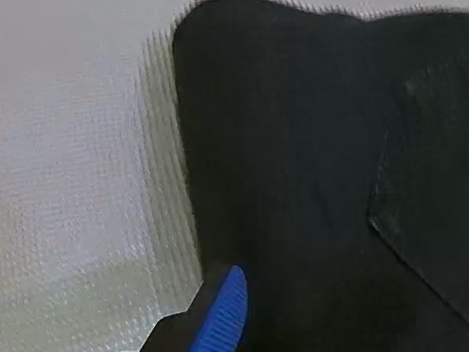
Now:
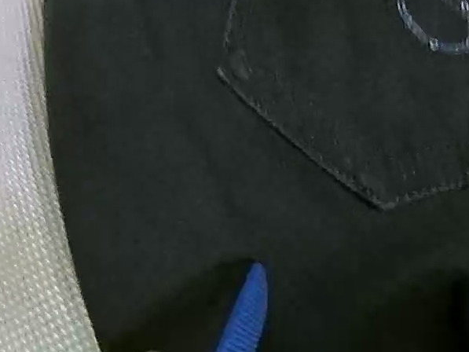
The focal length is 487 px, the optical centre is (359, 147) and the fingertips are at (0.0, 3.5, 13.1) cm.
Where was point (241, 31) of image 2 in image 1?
[390, 183]
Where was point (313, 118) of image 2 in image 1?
[452, 274]
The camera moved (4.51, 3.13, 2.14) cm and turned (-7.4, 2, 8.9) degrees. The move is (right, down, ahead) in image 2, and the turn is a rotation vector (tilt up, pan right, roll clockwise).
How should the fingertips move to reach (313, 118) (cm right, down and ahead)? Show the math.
In image 1: (452, 274)
Lens distortion: small
With the camera's turn undone = (452, 274) rotated by (7.4, -2, -8.9) degrees = (446, 194)
Parallax in x = 446 − 313 = 133 px
Pixels from centre = 446 − 359 = 87 px
Depth = (focal length × move right − pixels from centre × move ahead) ÷ parallax = (487 × 4.51 − 87 × 2.14) ÷ 133 = (2196.37 − 186.18) ÷ 133 = 2010.19 ÷ 133 = 15.1 cm
Right of the camera = (x − centre x) × depth ÷ focal length = (313 − 359) × 15.1 ÷ 487 = -1.4 cm
Down from the camera = (y − centre y) × depth ÷ focal length = (118 − 147) × 15.1 ÷ 487 = -0.9 cm
From the fingertips = (right, down, depth) − fingertips = (-1.4, -0.9, 15.1) − (0.0, 3.5, 13.1) = (-1.4, -4.4, 2.0) cm
Is that point where the fingertips would close? no
